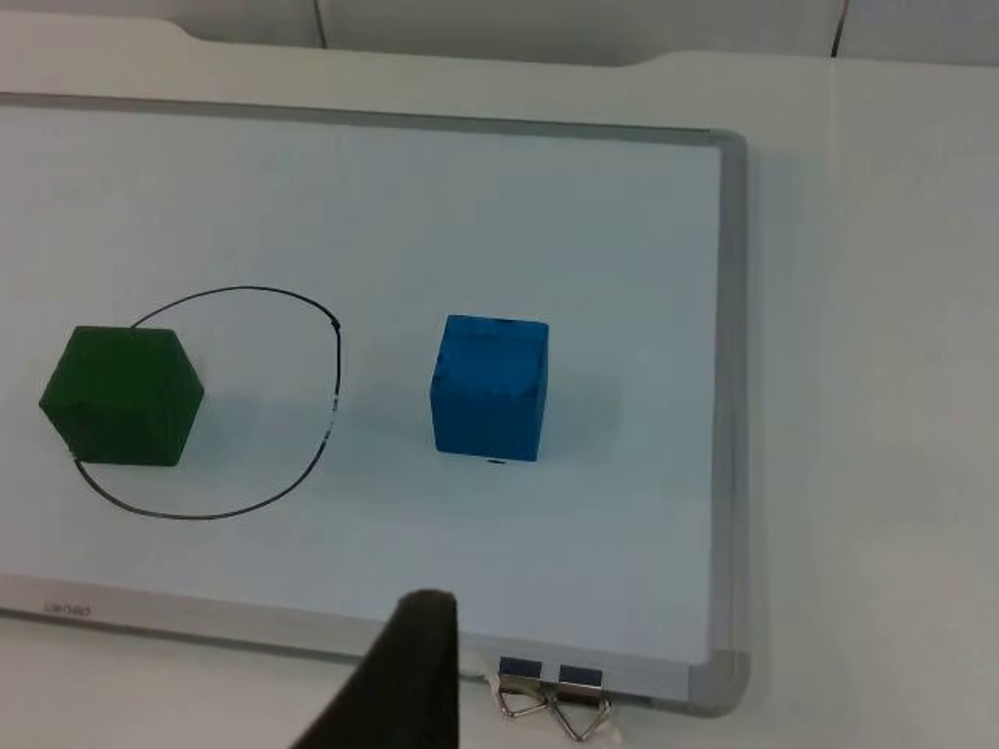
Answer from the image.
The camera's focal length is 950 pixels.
<question>Would it be wrong to deny that the blue cube at (490, 375) is to the left of the green cube at (122, 394), from the camera's perspective? Format: JSON</question>
<answer>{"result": "no"}</answer>
<question>The blue cube at (490, 375) is not as close as the green cube at (122, 394) to which side edge of the photo, right or left? Format: JSON</question>
<answer>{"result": "left"}</answer>
